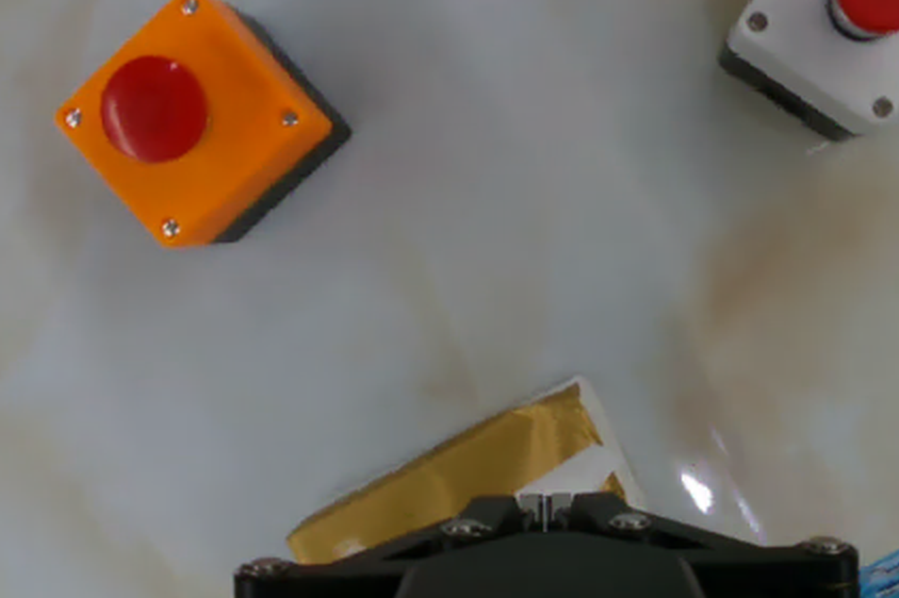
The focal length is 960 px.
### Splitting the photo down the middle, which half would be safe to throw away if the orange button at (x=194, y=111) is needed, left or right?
right

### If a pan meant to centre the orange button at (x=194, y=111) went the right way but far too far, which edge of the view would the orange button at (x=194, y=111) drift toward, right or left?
right

